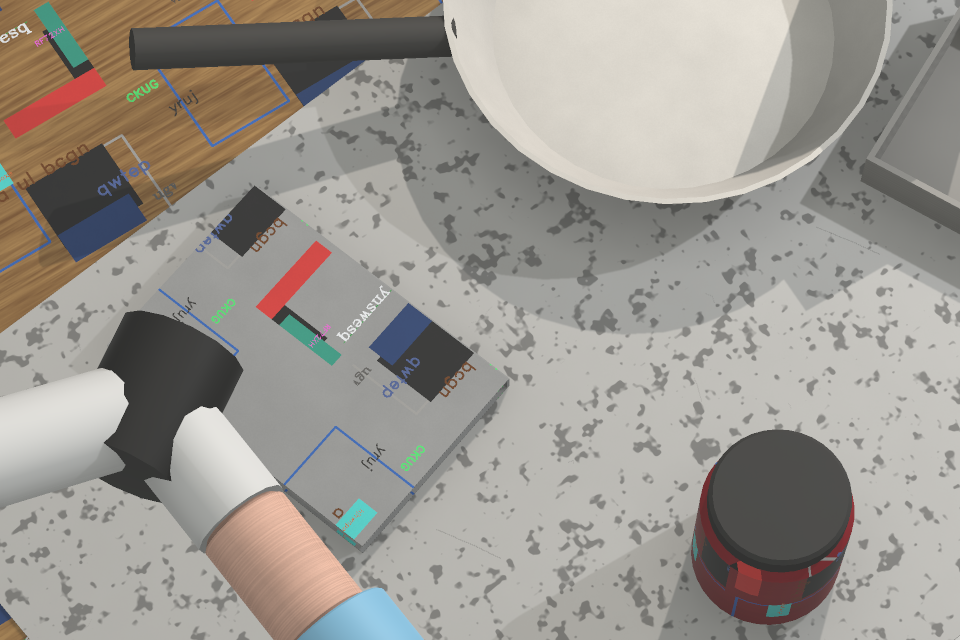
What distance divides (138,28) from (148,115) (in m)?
0.073

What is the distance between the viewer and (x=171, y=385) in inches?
64.95

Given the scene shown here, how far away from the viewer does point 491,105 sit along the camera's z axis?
187.7 centimetres

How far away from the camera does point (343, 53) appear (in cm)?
187.3

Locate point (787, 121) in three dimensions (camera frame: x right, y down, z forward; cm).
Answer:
(16.6, -10.7, 190.9)

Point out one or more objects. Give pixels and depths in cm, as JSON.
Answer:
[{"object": "jar", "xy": [772, 527], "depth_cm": 172.6}]

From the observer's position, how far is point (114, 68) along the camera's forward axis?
192.4 centimetres

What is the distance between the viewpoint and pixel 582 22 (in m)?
1.931

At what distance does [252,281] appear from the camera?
6.115 ft

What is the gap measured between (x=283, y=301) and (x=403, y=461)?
10.9 centimetres

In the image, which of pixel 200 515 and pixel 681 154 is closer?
pixel 200 515

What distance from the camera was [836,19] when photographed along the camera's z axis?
1929 millimetres

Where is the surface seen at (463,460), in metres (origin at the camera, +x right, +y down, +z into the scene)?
(-0.009, 0.073, 1.839)

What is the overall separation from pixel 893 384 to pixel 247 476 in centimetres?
38.9

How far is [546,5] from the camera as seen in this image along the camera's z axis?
1.934 m

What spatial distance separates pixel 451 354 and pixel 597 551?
12.9cm

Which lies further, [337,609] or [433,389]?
[433,389]

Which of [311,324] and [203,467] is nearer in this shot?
[203,467]
